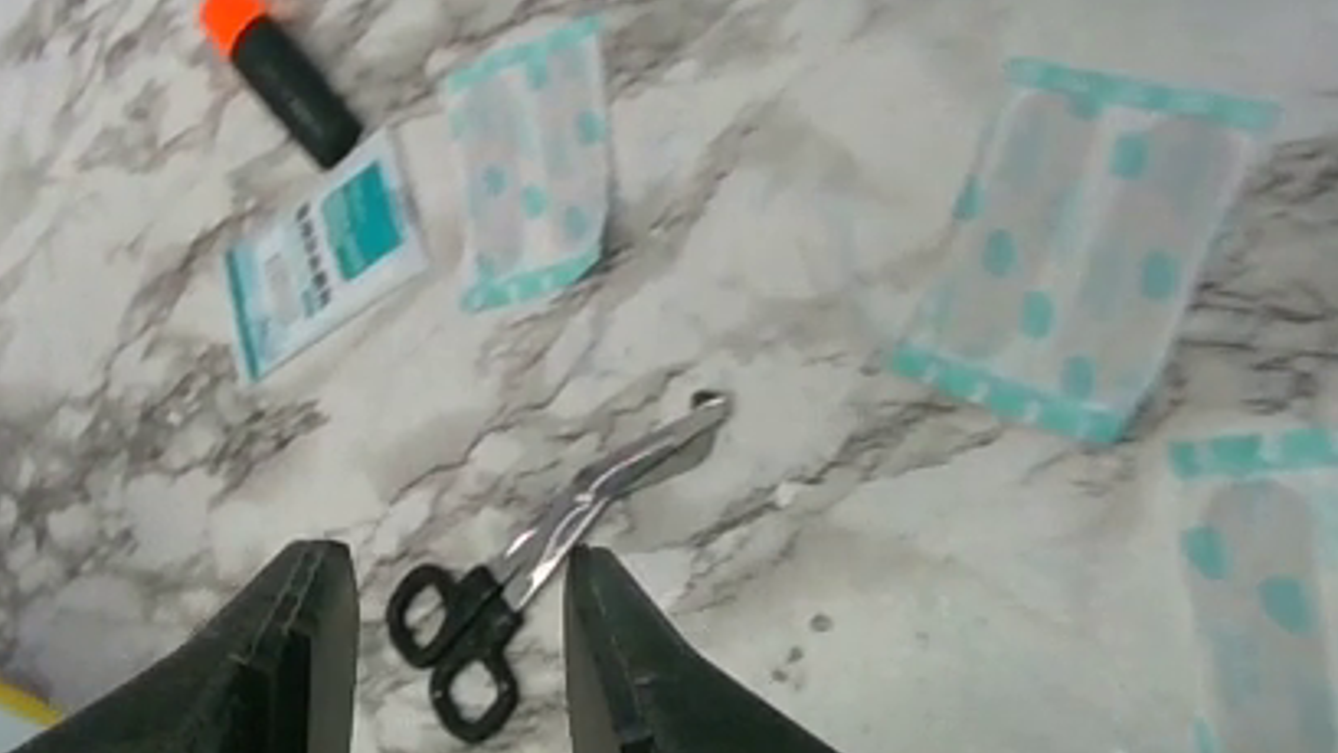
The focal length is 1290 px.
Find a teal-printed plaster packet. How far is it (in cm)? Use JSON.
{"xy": [1094, 201], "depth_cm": 31.7}
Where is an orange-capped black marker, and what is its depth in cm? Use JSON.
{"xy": [243, 27], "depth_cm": 51.2}
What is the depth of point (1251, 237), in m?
0.295
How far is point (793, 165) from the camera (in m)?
0.371
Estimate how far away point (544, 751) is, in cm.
40.2
